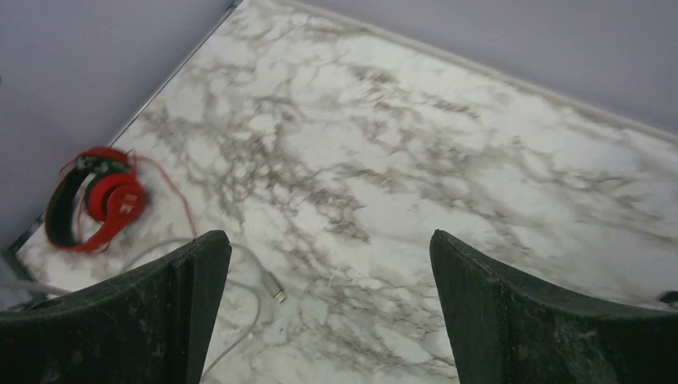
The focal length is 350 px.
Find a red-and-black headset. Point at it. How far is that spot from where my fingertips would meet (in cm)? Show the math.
Where the fingertips would meet: at (328, 238), depth ≈ 14.9 cm
Red-and-black headset: at (113, 198), depth ≈ 54.5 cm
Ahead = object depth − fingertip depth = 54.5 − 14.9 = 39.6 cm
Right of the fingertips ≈ -35.5 cm
Down from the fingertips ≈ -1.3 cm
Total distance = √(ahead² + right² + down²) = √(39.6² + (-35.5)² + (-1.3)²) = 53.2 cm
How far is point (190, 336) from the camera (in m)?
0.111
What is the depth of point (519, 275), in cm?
9.3
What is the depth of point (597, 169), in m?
0.462
